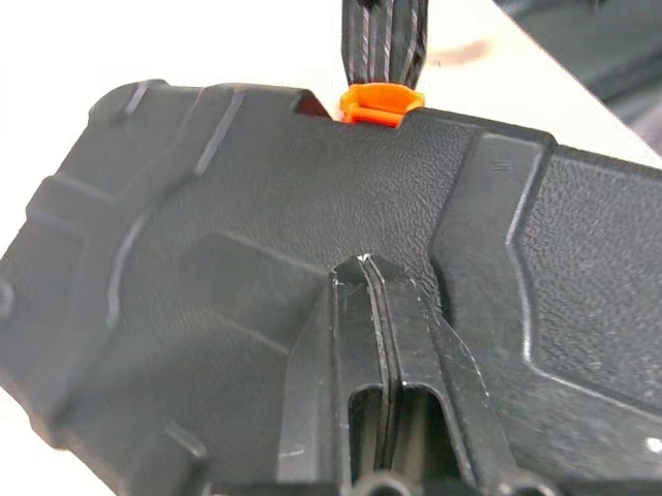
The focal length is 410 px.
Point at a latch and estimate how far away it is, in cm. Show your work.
Pixel: (381, 102)
Edge pixels: (340, 100), (417, 107)
Apparent size = √((417 − 340)² + (107 − 100)²) = 77 px
Real size ≈ 2.6 cm
Distance = focal length × real size / apparent size = 410 × 2.6 / 77 = 13.8 cm
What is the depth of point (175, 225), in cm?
14.8
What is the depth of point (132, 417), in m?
0.123
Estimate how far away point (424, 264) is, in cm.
11.0
